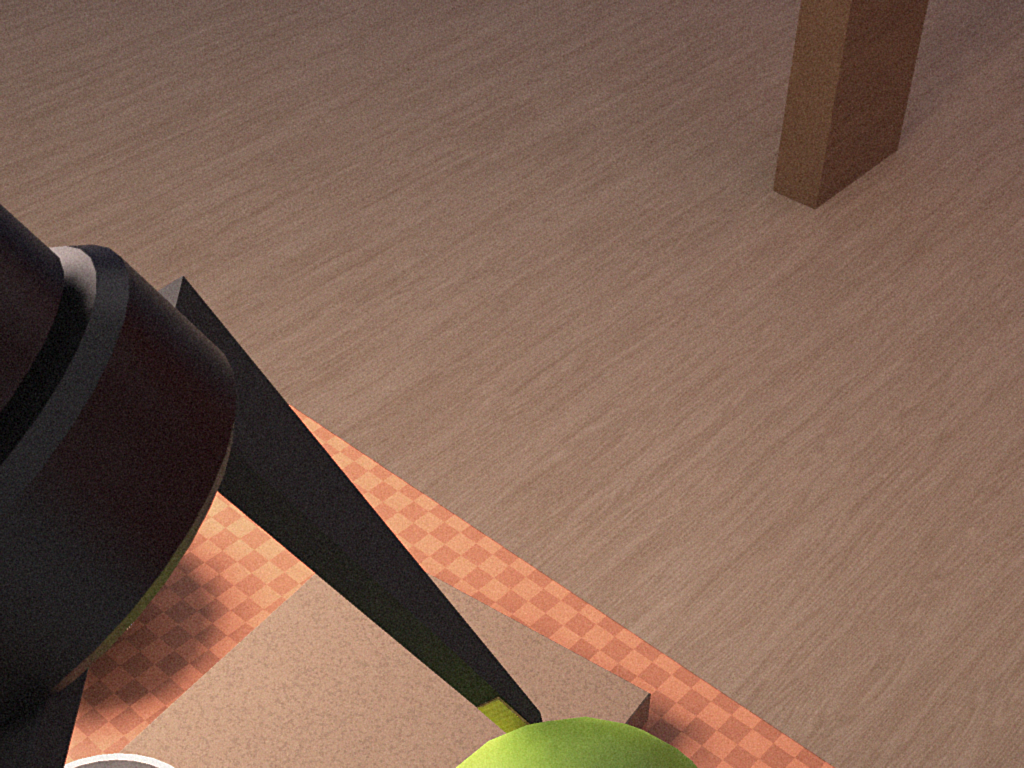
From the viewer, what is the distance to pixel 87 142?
9.636ft

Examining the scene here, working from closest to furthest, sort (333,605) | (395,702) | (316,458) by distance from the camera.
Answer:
(316,458) → (395,702) → (333,605)

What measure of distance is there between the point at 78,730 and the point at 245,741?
3.71 inches

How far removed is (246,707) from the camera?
708mm

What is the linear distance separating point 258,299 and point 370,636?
6.069 ft

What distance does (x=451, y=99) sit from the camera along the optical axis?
3093 mm

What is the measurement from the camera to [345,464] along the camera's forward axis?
2.872 ft

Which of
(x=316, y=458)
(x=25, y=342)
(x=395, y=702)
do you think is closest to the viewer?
(x=25, y=342)

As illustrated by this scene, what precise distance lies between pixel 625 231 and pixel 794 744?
2.045 metres

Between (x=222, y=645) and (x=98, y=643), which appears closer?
(x=98, y=643)

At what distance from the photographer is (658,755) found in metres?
0.274

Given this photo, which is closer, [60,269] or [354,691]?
[60,269]

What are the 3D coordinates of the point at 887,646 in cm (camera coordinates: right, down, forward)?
(50.4, 35.2, 195.1)

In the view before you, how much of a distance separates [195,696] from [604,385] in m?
1.688

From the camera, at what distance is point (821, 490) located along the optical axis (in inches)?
85.90

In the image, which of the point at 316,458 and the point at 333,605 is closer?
the point at 316,458

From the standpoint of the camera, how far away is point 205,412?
0.191 meters

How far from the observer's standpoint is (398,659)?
2.401 feet

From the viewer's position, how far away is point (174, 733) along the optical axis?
695 millimetres

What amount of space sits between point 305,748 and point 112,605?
0.534 metres

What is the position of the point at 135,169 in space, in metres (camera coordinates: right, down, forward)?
(-0.741, -0.422, 2.860)

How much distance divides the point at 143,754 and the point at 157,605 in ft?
0.383

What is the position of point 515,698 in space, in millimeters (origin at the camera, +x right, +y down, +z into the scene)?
(1, 65, 302)
